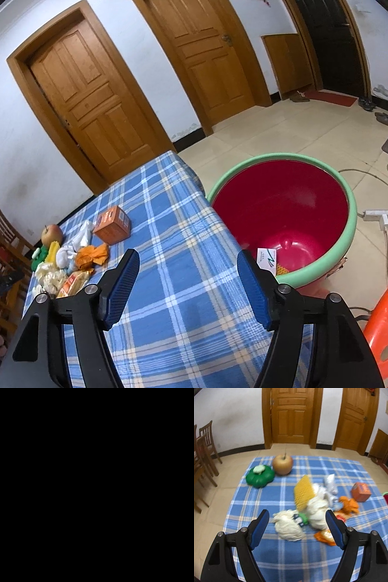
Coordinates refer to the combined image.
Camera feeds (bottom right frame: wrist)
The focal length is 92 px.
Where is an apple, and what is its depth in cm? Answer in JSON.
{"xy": [282, 466], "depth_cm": 26.7}
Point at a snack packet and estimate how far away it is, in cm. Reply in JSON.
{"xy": [325, 537], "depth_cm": 15.6}
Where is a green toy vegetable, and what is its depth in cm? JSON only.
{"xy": [260, 477], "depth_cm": 25.4}
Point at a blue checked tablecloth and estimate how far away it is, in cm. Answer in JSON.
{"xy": [275, 501], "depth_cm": 23.2}
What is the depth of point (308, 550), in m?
0.154
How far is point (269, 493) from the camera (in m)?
0.249
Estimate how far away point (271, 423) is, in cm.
145.9
